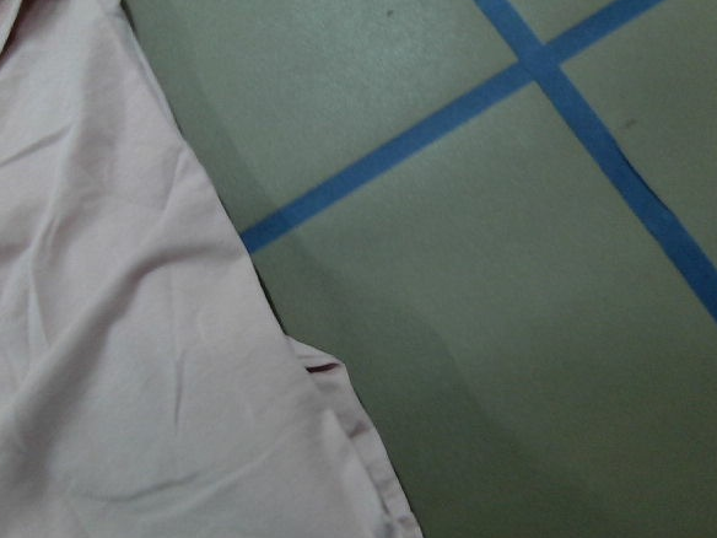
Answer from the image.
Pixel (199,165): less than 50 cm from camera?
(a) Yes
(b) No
(a)

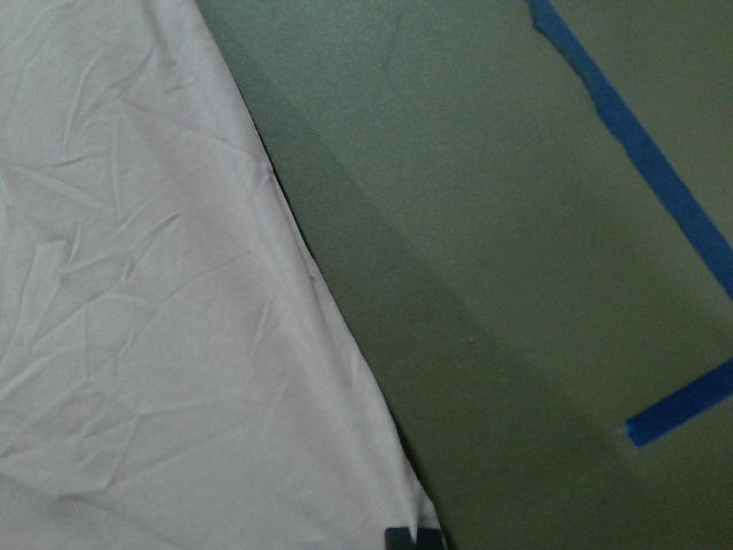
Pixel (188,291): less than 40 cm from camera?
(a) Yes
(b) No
(a)

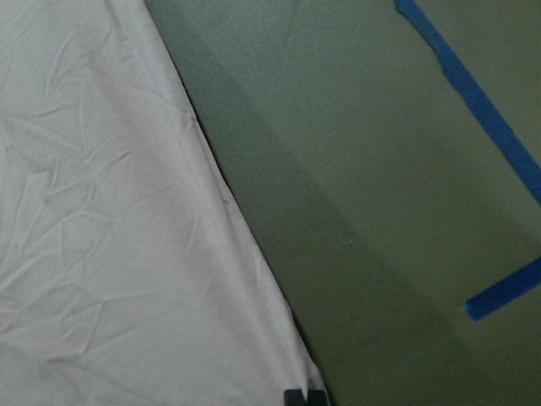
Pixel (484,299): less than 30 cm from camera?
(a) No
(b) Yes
(b)

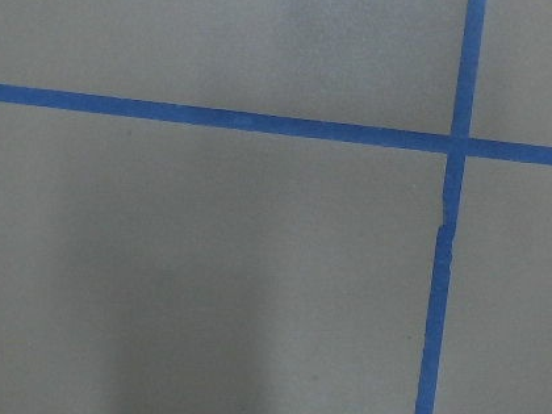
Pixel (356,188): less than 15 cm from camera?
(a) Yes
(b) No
(b)

